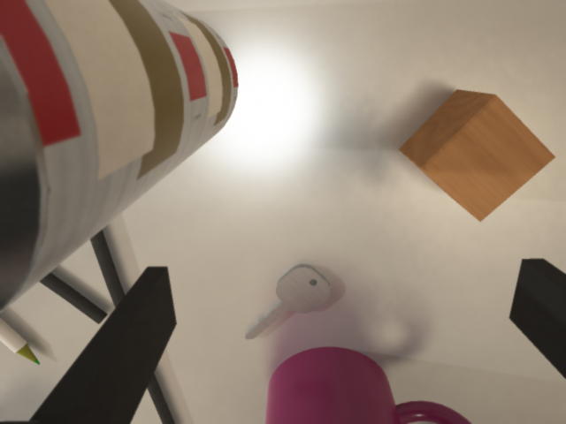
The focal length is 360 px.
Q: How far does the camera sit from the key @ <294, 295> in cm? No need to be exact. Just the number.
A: 19
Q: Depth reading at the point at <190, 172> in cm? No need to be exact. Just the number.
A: 17
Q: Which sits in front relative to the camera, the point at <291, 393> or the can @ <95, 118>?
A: can @ <95, 118>
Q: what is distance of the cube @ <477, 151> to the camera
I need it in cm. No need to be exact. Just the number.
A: 13
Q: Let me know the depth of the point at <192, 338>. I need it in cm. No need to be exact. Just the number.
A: 21
